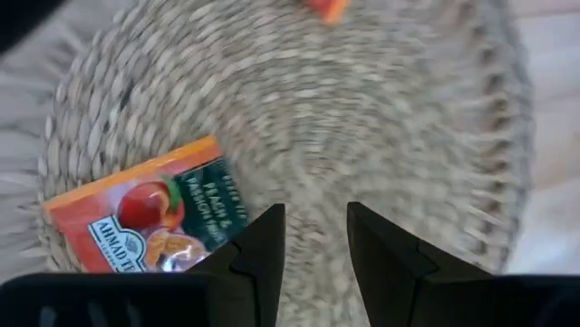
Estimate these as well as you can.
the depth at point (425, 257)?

Roughly 0.065 metres.

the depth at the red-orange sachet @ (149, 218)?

Roughly 0.132 metres.

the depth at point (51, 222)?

Roughly 0.126 metres.

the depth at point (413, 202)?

Roughly 0.189 metres.

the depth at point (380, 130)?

Roughly 0.173 metres.

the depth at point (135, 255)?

Roughly 0.133 metres.

